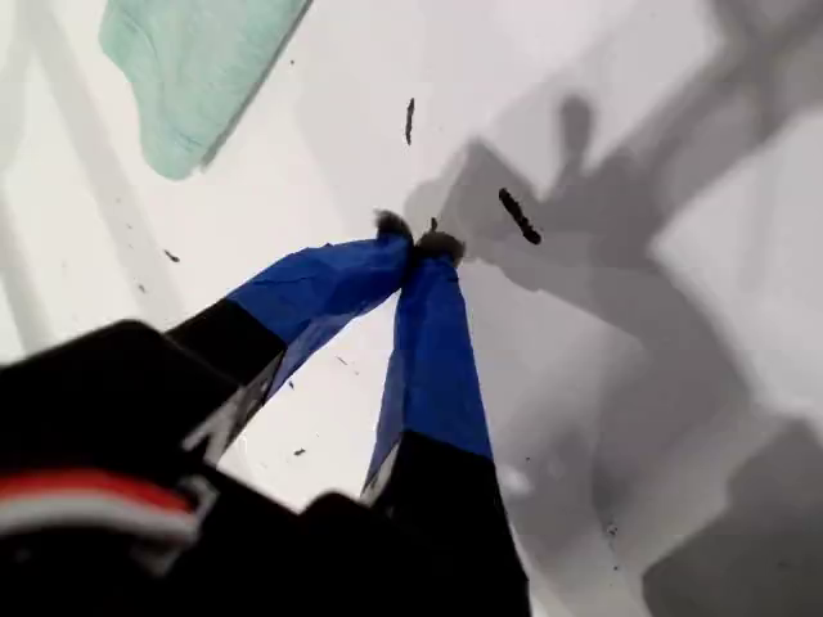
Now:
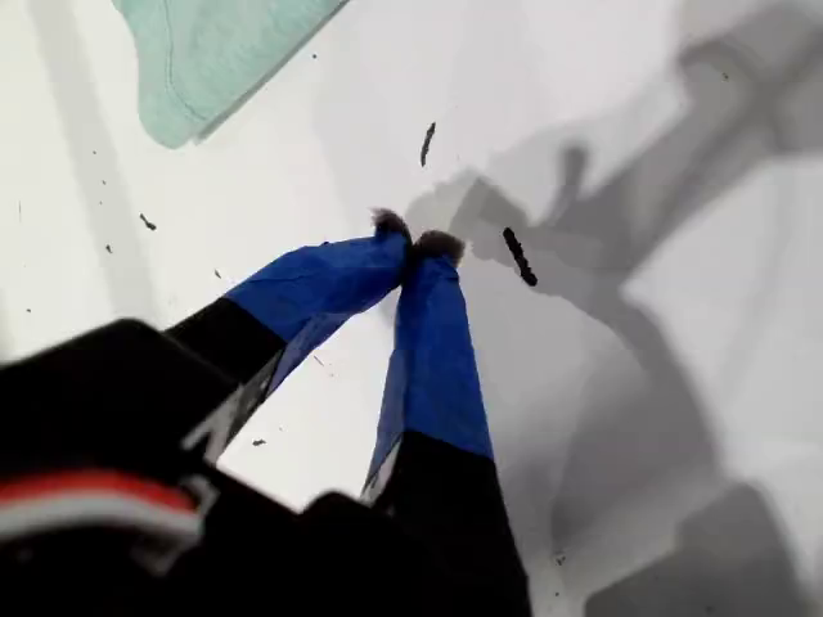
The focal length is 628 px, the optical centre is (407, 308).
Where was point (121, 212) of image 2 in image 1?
[148, 253]
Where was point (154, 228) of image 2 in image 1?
[178, 260]
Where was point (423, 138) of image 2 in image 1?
[405, 116]
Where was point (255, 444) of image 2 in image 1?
[296, 454]
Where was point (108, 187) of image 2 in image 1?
[133, 229]
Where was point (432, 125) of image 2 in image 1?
[411, 101]
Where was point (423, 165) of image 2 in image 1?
[409, 142]
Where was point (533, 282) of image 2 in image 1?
[536, 240]
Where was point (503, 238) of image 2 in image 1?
[500, 201]
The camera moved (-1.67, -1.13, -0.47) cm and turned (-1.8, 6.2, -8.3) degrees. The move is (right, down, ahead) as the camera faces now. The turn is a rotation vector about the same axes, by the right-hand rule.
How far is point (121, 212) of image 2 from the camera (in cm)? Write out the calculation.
Match in image 1: (148, 253)
Lens distortion: small
Without the rotation = (148, 253) rotated by (1.8, -6.2, 8.3) degrees = (76, 186)
Parallax in x = 76 - 121 = -45 px
Pixels from centre = 76 - 407 = -331 px
Depth = (focal length * move right - pixels from centre * move ahead) / parallax = (628 * (-1.67) - (-331) * (-0.47)) / (-45) = (-1048.76 - 155.57) / (-45) = -1204.33 / (-45) = 26.8 cm
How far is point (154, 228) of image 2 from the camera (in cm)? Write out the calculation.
Match in image 1: (178, 260)
Lens distortion: small
Without the rotation = (178, 260) rotated by (1.8, -6.2, 8.3) degrees = (108, 198)
Parallax in x = 108 - 154 = -46 px
Pixels from centre = 108 - 407 = -299 px
Depth = (focal length * move right - pixels from centre * move ahead) / parallax = (628 * (-1.67) - (-299) * (-0.47)) / (-46) = (-1048.76 - 140.53) / (-46) = -1189.29 / (-46) = 25.9 cm
